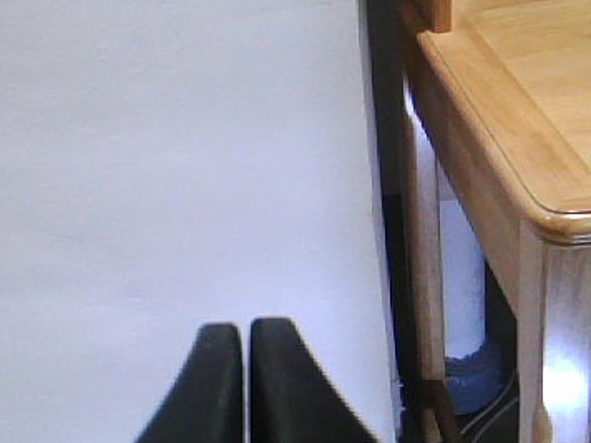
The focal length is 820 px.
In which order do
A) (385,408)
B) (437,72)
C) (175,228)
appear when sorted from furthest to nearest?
(385,408) → (175,228) → (437,72)

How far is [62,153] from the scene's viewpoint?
763 mm

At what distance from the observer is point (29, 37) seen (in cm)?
69.9

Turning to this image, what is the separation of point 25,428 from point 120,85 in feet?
1.45

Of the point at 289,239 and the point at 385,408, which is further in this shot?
the point at 385,408

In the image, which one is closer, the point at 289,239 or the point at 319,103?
the point at 319,103

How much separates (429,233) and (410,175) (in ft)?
0.34

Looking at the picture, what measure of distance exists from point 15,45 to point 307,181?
29.9 centimetres

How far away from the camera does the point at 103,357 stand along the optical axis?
0.90 m

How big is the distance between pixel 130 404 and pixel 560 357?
1.717 feet

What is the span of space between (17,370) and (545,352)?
0.57 m

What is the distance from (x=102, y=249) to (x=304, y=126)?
24.1cm

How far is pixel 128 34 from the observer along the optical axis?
0.71 m

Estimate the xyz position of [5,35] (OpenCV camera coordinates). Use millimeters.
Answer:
(-251, -161, 696)

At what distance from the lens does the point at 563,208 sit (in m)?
0.50

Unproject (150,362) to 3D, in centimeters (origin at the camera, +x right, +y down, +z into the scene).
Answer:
(-15.9, 15.4, 90.7)

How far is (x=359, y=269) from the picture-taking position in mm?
865

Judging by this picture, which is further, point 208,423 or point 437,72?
point 437,72

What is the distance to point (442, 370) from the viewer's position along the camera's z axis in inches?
49.00

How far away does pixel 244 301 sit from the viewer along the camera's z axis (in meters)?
0.88

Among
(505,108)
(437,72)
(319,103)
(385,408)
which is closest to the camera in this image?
(505,108)

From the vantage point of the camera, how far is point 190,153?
30.53 inches

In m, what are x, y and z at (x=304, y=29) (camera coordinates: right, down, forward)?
(0.008, -0.169, 0.718)
